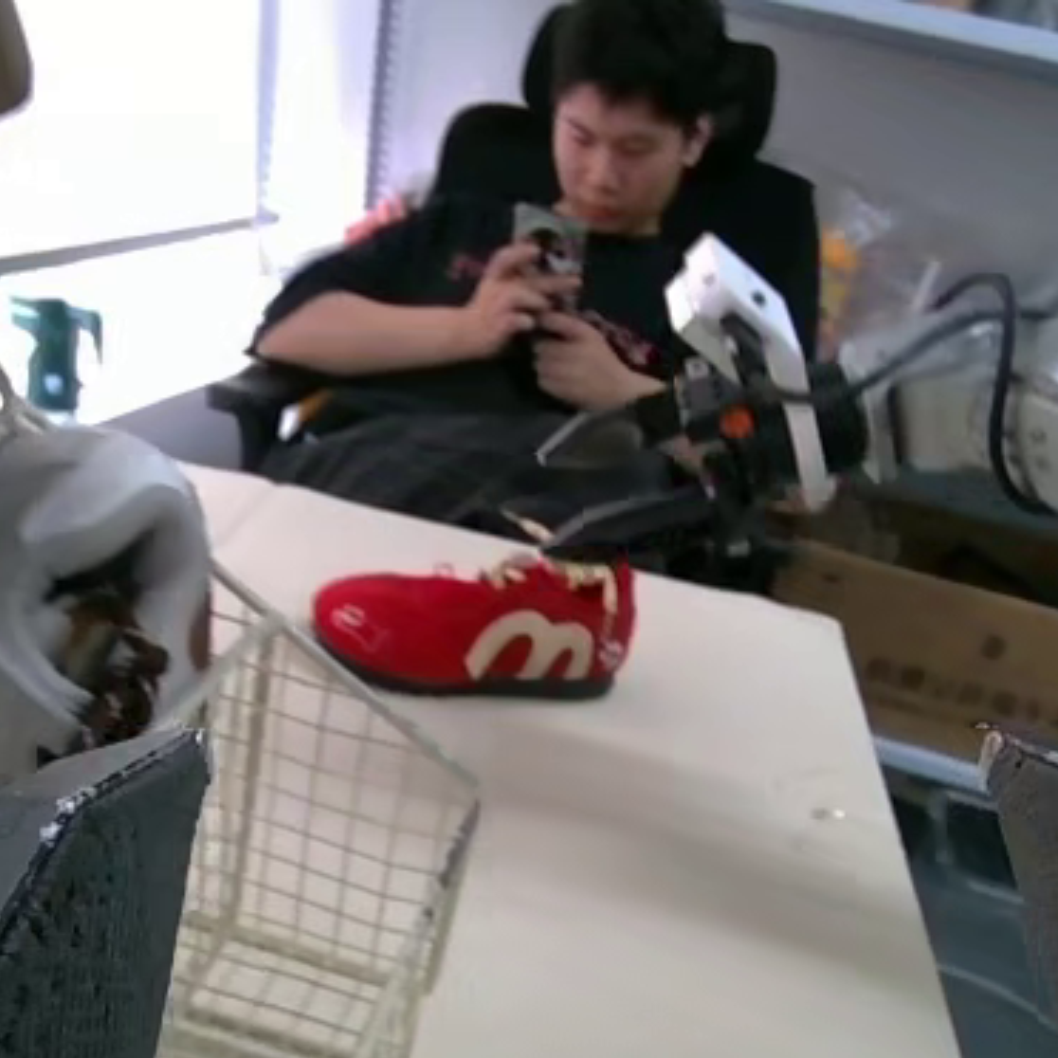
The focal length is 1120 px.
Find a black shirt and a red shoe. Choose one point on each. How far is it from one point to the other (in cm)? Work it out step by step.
Black shirt: at (419, 263), depth ≈ 128.1 cm
Red shoe: at (538, 627), depth ≈ 55.6 cm
Offset in the image plane ≈ 46.2 cm
Depth offset = 128.1 − 55.6 = 72.5 cm
Total distance = √(offset in the image plane² + depth offset²) = √(46.2² + 72.5²) = 86.0 cm
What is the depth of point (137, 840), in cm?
8.5
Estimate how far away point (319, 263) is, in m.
1.27
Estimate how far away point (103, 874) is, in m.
0.08
